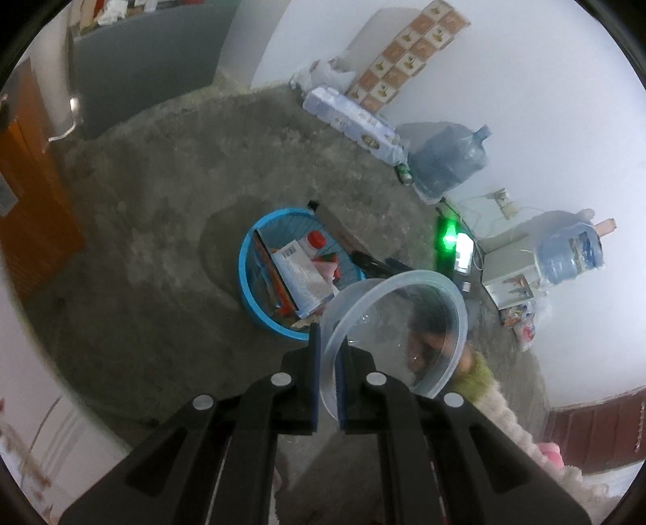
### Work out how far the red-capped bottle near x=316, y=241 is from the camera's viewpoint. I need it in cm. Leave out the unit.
47.3

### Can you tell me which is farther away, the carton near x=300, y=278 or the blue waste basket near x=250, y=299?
carton

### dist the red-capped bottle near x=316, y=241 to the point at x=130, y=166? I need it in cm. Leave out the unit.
59.4

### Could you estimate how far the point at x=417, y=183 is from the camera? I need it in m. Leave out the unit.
1.078

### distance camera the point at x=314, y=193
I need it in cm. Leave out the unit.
78.6

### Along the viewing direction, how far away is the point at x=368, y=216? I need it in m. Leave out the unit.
0.875

